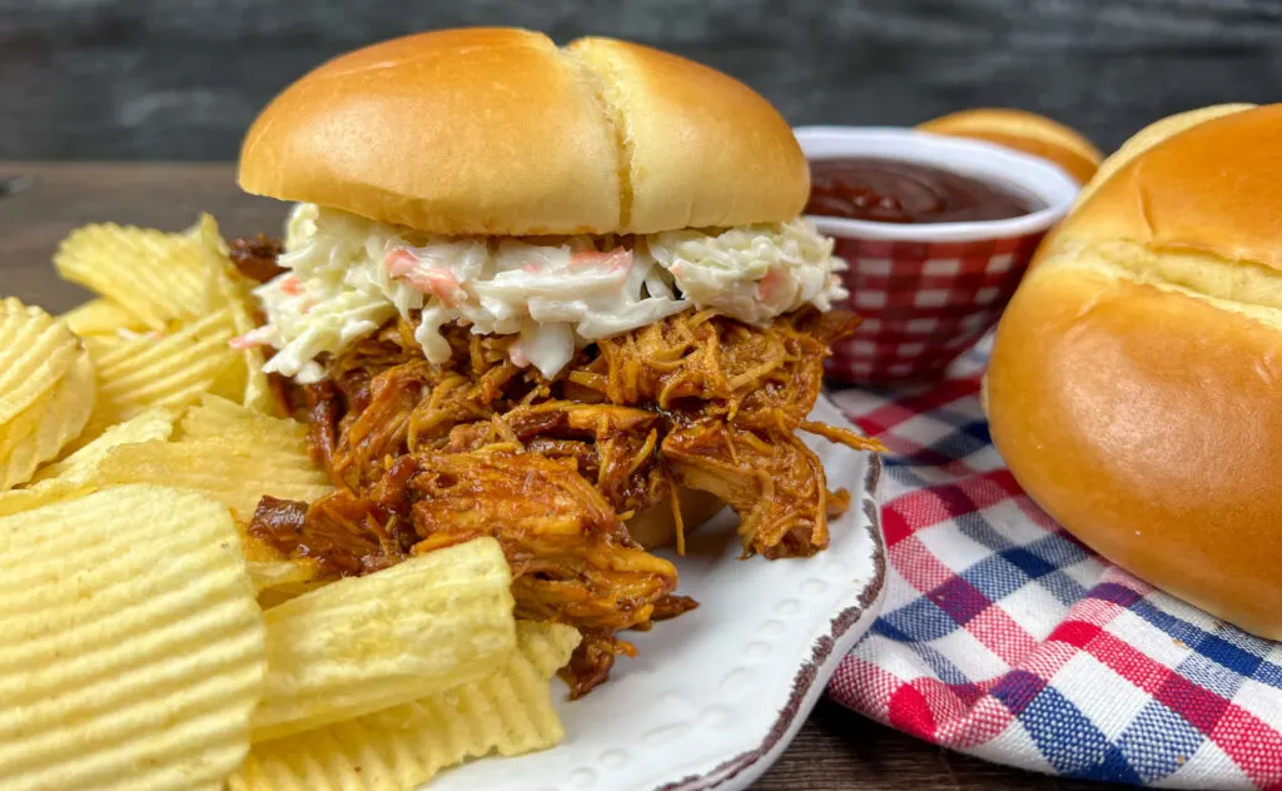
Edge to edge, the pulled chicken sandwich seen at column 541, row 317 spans 118 millimetres.
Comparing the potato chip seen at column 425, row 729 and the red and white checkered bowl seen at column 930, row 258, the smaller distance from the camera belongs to the potato chip.
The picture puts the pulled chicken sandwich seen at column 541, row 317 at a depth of 216 millimetres.
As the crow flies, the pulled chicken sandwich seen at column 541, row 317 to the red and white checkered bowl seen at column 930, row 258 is 107 millimetres.
